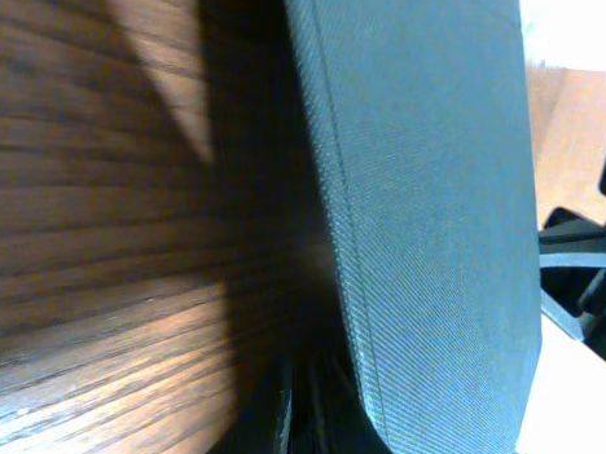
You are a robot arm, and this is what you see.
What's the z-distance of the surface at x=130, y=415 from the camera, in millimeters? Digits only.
103
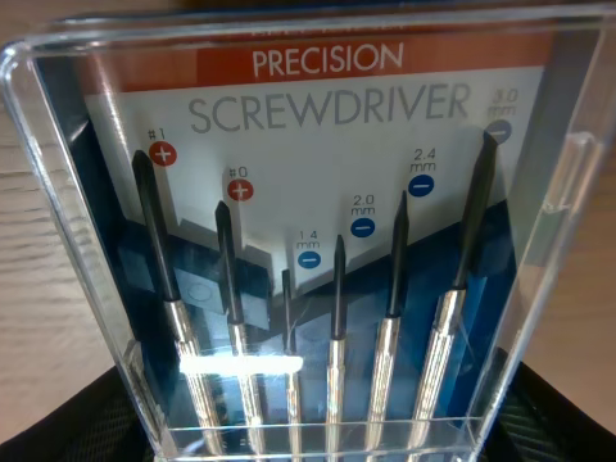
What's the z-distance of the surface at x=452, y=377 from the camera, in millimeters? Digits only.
73
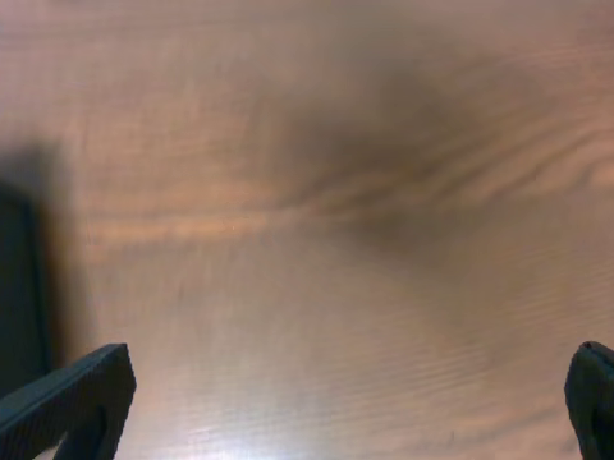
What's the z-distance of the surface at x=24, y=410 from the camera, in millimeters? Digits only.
65
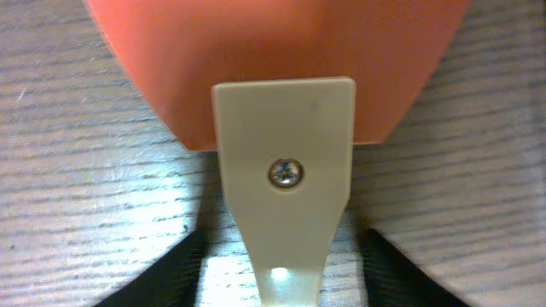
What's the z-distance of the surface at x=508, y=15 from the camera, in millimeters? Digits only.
76
